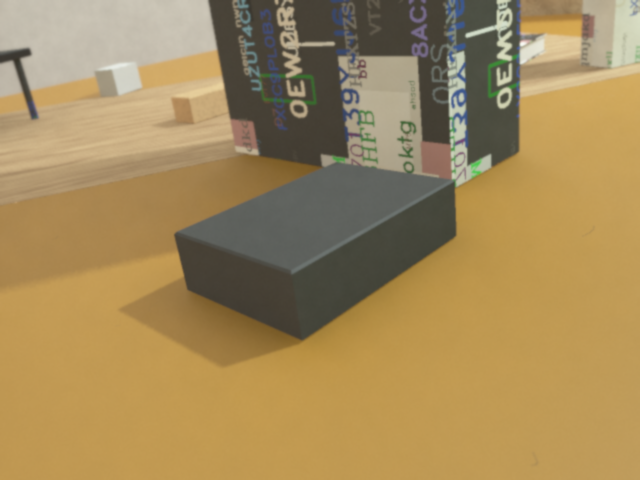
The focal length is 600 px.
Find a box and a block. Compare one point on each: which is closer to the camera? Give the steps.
Box: pixel (317, 244), depth ≈ 18.5 cm
Block: pixel (118, 79), depth ≈ 68.0 cm
Compare the depths: 18.5 < 68.0
Answer: box
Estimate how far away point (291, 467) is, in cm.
13.5
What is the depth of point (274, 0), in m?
0.315
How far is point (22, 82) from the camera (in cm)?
59.3
